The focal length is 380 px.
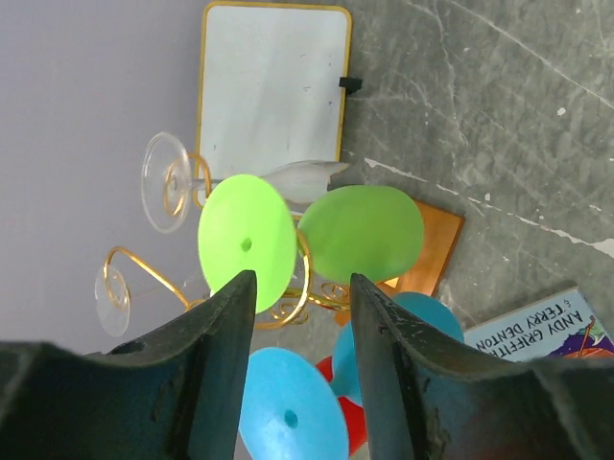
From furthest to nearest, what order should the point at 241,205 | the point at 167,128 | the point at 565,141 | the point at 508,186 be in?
the point at 167,128
the point at 508,186
the point at 565,141
the point at 241,205

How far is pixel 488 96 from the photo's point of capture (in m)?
0.429

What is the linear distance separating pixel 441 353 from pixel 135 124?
1.934 feet

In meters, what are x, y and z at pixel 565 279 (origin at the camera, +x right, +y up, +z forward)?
(0.274, -0.049, 0.393)

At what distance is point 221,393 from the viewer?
95mm

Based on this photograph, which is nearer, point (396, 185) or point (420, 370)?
point (420, 370)

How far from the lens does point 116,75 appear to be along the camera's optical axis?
51.2 centimetres

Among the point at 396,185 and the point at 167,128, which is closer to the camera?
the point at 396,185

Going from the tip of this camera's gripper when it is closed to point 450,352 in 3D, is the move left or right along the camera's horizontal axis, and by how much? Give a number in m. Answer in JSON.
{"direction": "right", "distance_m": 0.028}

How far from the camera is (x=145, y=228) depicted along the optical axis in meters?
0.644

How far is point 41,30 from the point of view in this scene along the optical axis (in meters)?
0.436

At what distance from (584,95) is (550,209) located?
0.385 ft

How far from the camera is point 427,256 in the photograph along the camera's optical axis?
0.468 m

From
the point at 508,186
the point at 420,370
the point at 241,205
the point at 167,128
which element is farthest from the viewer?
the point at 167,128

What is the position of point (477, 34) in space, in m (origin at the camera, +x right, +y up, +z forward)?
(0.200, 0.231, 0.433)

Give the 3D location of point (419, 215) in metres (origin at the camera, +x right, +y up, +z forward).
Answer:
(0.095, 0.015, 0.312)

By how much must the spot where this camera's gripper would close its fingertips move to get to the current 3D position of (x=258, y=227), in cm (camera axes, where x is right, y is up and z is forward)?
(-2.6, 2.1, 4.7)

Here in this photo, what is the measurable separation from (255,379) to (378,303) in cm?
11.7

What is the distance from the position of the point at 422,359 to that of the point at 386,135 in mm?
480

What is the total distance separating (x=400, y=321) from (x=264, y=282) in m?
0.108

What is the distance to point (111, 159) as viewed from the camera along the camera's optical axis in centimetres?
55.5

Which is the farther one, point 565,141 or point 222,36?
point 222,36

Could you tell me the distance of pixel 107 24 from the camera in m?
0.479

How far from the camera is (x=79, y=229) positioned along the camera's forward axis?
0.563 meters

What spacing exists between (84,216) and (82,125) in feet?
0.446

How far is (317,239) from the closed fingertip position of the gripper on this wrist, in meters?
0.102

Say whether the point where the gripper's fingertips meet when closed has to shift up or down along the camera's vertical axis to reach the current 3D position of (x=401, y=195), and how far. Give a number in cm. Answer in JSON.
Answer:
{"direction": "up", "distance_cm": 4.8}
